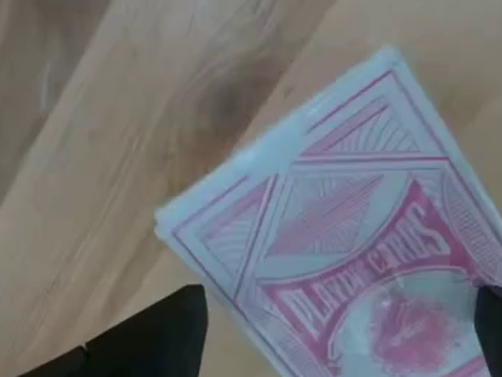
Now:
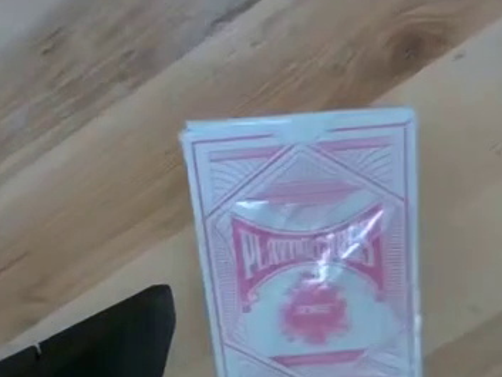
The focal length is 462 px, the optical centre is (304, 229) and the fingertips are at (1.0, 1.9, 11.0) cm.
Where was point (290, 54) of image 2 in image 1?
[104, 162]
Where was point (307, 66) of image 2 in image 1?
[127, 167]
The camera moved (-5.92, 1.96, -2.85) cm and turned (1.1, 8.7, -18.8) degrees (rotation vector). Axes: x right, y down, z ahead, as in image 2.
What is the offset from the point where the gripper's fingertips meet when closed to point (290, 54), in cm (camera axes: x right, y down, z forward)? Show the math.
Match in image 1: (104, 162)
Lens distortion: small
Corrected for the turn = (104, 162) rotated by (-1.1, -8.7, 18.8) degrees = (51, 89)
Shift in x = 51 - 290 = -239 px
Pixels from centre = 51 - 304 = -253 px
Depth = (focal length * move right - pixels from centre * move ahead) / shift = (462 * (-5.92) - (-253) * (-2.85)) / (-239) = (-2735.04 - 721.05) / (-239) = -3456.09 / (-239) = 14.5 cm
Right of the camera = (x - centre x) * depth / focal length = (290 - 304) * 14.5 / 462 = -0.4 cm
Down from the camera = (y - centre y) * depth / focal length = (54 - 229) * 14.5 / 462 = -5.5 cm
Offset = (right, down, depth) - fingertips = (-0.4, -5.5, 14.5) - (1.0, 1.9, 11.0) = (-1.4, -7.4, 3.5) cm
Between the fingers? no
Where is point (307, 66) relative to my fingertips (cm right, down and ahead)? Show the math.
Match in image 1: (127, 167)
Lens distortion: small
Corrected for the turn = (127, 167) rotated by (-1.1, -8.7, 18.8) degrees = (74, 103)
Shift in x = 74 - 307 = -233 px
Pixels from centre = 74 - 304 = -230 px
Depth = (focal length * move right - pixels from centre * move ahead) / shift = (462 * (-5.92) - (-230) * (-2.85)) / (-233) = (-2735.04 - 655.5) / (-233) = -3390.54 / (-233) = 14.6 cm
Right of the camera = (x - centre x) * depth / focal length = (307 - 304) * 14.6 / 462 = 0.1 cm
Down from the camera = (y - centre y) * depth / focal length = (66 - 229) * 14.6 / 462 = -5.2 cm
Offset = (right, down, depth) - fingertips = (0.1, -5.2, 14.6) - (1.0, 1.9, 11.0) = (-0.9, -7.1, 3.6) cm
Between the fingers? no
